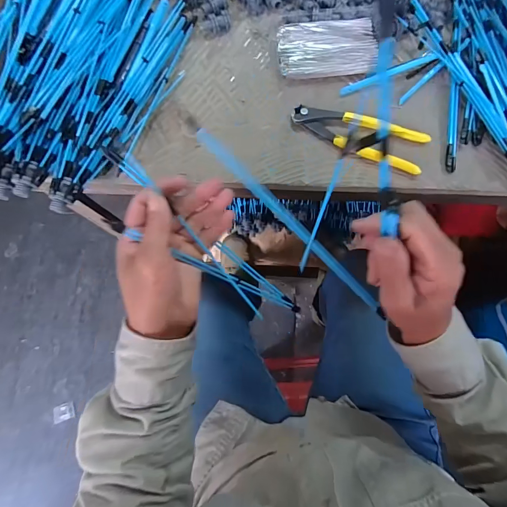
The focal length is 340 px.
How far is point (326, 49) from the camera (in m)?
0.447
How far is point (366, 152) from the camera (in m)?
0.408
